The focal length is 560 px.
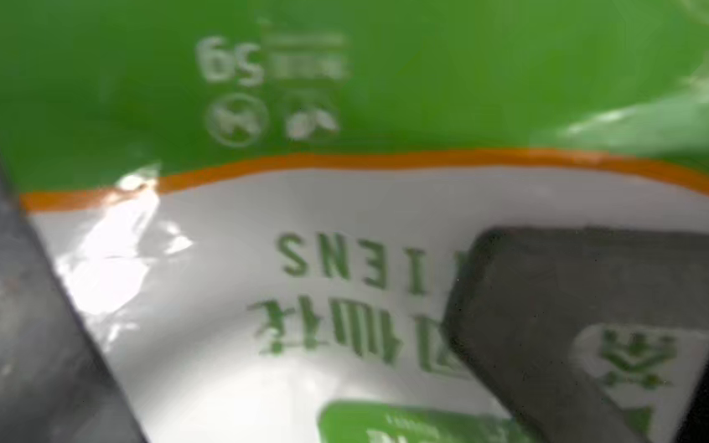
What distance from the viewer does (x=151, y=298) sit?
3.12 inches

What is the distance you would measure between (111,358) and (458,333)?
0.162 feet

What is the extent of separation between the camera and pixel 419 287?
8.6cm

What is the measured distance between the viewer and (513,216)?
0.078 m

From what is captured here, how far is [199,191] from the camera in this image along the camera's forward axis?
0.073m

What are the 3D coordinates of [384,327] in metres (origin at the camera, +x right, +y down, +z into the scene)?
(0.005, 0.015, 0.090)

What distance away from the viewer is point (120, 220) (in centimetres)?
7.2

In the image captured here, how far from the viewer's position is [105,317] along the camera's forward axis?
0.077m

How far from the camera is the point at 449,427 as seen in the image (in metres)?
0.100

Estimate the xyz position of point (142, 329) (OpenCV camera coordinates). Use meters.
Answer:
(-0.030, 0.014, 0.081)

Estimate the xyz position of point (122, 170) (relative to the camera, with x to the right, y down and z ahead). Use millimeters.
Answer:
(-29, -6, 69)

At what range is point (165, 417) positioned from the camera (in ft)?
0.299

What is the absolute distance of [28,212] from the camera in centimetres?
6.6
